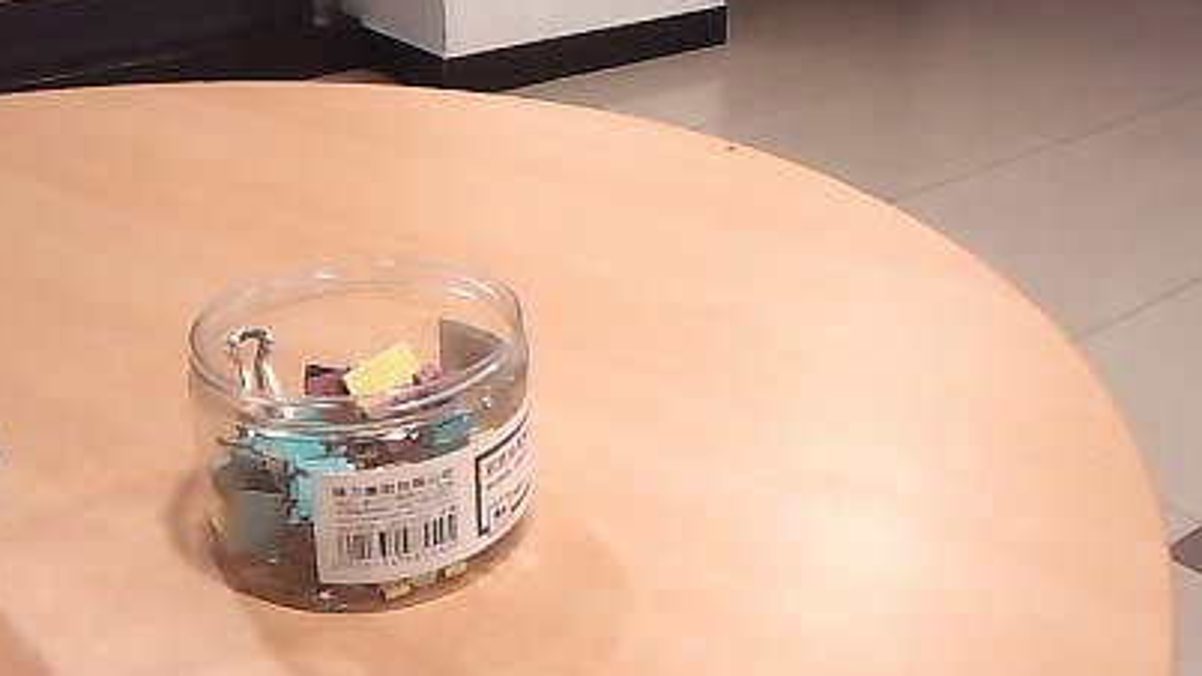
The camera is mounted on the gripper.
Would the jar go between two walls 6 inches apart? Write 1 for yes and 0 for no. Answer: 1
